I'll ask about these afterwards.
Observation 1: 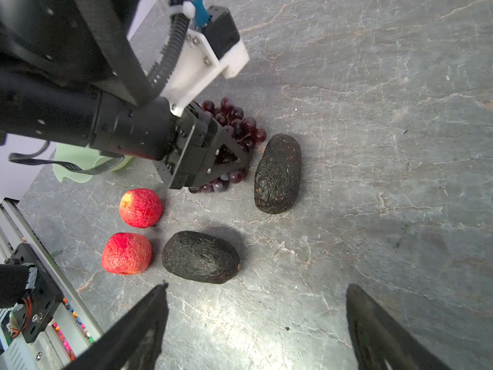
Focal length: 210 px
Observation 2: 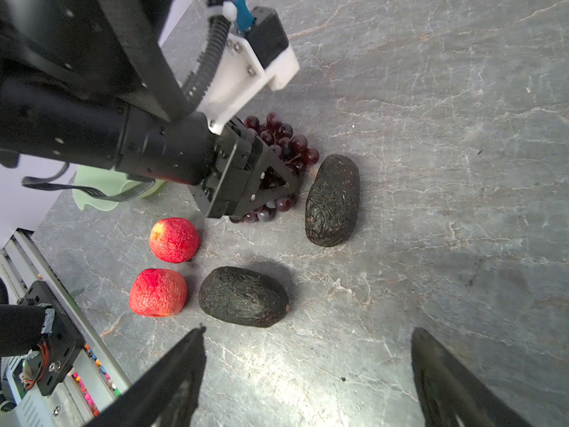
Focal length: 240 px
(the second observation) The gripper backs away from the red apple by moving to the right.
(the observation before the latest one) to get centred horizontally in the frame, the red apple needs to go right.
